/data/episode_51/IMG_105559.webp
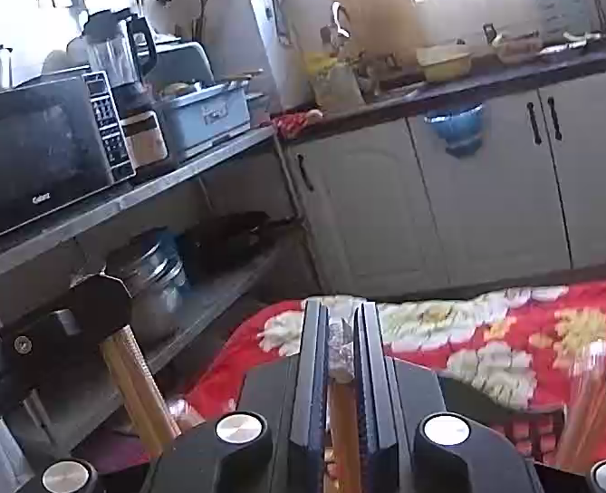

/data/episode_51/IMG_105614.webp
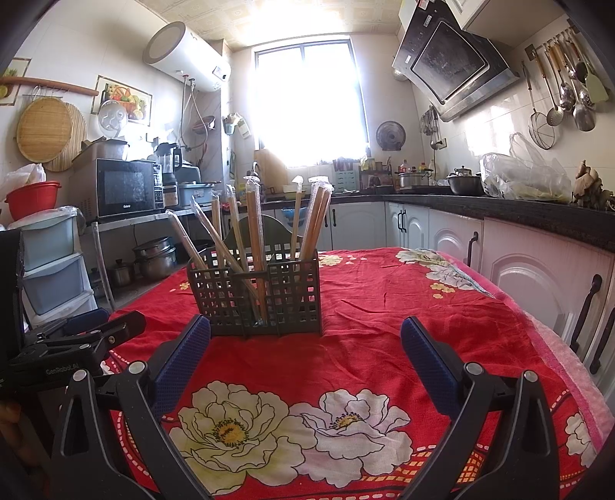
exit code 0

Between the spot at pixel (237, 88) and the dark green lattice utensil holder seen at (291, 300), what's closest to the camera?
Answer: The dark green lattice utensil holder seen at (291, 300) is closer to the camera.
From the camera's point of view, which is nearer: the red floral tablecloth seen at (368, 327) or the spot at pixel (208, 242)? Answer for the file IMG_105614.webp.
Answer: The red floral tablecloth seen at (368, 327) sits closer.
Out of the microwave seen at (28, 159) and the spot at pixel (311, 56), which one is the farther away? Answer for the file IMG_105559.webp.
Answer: The more distant is the spot at pixel (311, 56).
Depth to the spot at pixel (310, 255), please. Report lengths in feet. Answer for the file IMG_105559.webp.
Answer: Roughly 6 feet.
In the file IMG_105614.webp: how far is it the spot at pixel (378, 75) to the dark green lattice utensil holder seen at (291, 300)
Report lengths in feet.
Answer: Estimated: 9 feet.
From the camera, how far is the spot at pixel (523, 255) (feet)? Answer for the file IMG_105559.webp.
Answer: Estimated at 5 feet.
